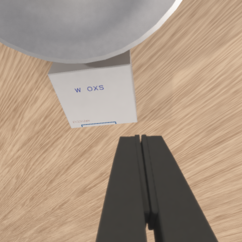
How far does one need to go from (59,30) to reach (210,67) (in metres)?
0.139

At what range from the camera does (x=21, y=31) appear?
0.457ft

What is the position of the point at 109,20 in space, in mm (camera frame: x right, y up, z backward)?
(-8, 70, -147)

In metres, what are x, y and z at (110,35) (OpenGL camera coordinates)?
(-0.007, 0.058, -0.143)

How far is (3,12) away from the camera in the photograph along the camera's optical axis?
0.444 feet

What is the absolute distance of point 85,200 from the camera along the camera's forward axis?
40.2 cm

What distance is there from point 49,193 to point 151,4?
14.17 inches

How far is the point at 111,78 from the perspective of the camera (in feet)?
0.549

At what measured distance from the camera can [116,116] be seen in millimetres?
196

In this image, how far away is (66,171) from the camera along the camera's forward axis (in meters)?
0.332

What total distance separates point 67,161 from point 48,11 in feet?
0.713

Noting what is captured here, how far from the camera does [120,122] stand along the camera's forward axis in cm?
20.2

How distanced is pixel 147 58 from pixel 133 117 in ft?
0.183

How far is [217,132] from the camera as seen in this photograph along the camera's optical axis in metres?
0.264

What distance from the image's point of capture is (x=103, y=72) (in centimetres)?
16.4

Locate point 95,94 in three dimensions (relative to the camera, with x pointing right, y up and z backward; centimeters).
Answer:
(-2.2, 2.3, -17.8)
